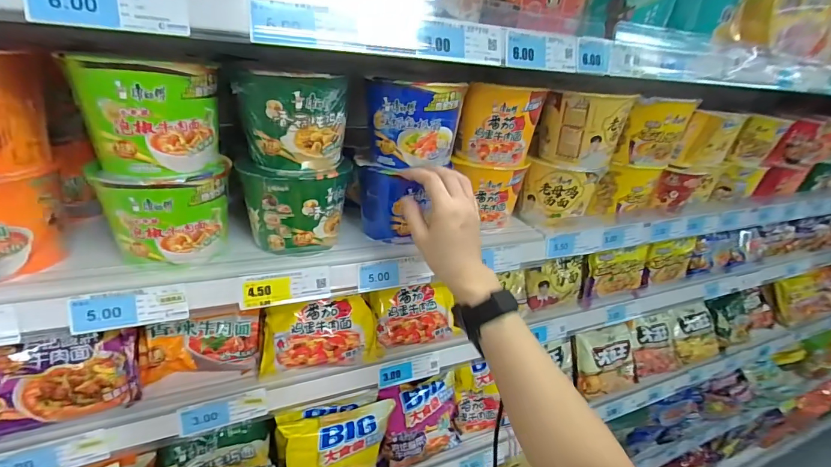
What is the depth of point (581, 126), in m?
0.561
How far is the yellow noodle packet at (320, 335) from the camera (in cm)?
55.8
